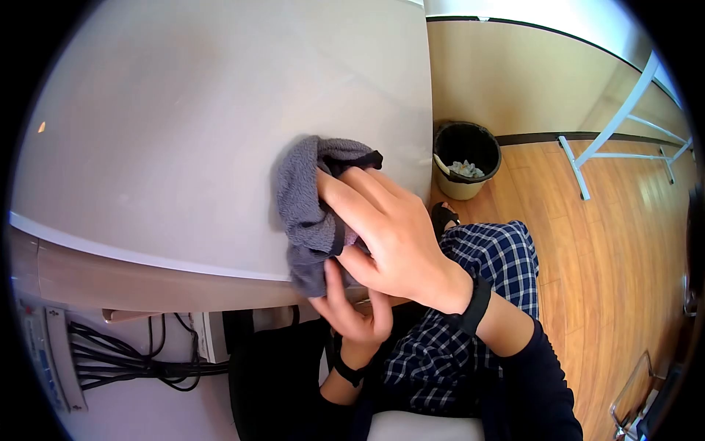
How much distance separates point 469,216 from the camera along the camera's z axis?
3.239 feet

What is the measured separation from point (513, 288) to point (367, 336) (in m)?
0.295

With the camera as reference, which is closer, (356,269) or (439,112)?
(356,269)

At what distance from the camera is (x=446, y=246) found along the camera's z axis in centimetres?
66.6

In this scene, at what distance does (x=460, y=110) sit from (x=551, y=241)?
777 mm

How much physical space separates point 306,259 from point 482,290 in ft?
0.520

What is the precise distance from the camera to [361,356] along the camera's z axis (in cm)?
26.7

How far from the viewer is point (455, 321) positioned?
18.9 cm

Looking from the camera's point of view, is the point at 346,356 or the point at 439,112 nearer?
the point at 346,356

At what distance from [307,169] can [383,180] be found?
0.061 metres

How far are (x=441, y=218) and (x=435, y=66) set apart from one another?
0.568 meters

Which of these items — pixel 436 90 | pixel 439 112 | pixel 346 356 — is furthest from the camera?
pixel 439 112

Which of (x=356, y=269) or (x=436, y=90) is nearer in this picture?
(x=356, y=269)

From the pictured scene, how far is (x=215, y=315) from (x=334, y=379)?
260 mm

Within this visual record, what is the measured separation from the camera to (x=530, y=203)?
911 millimetres

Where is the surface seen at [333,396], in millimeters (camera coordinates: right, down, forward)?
(-41, 254, 305)

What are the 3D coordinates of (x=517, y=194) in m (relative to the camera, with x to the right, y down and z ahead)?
(0.810, -0.233, 0.938)

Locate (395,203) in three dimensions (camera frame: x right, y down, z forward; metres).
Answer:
(0.024, -0.024, 0.148)

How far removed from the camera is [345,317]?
0.630 feet

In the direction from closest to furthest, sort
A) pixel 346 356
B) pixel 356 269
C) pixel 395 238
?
1. pixel 395 238
2. pixel 356 269
3. pixel 346 356

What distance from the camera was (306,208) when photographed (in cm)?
12.7

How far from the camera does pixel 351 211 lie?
0.135 metres

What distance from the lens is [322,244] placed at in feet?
0.440
